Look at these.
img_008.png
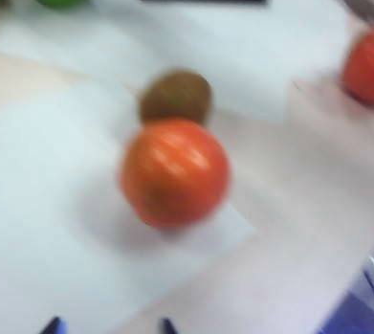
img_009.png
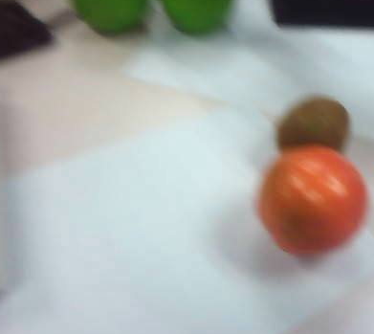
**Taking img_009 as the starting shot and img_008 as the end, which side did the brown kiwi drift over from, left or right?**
Right

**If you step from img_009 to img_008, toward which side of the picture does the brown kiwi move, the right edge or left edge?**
Left edge

